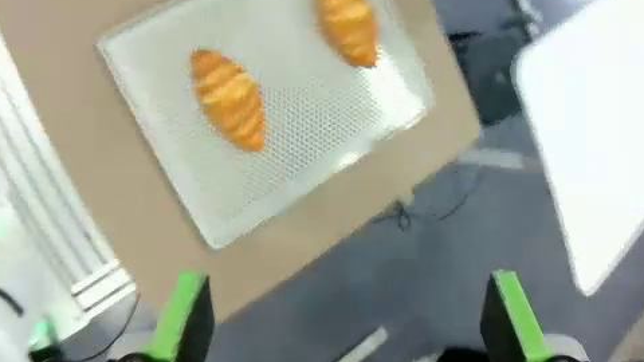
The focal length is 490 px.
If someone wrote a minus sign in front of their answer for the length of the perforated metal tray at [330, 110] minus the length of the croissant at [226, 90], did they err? yes
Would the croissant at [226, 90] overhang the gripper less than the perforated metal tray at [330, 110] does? yes
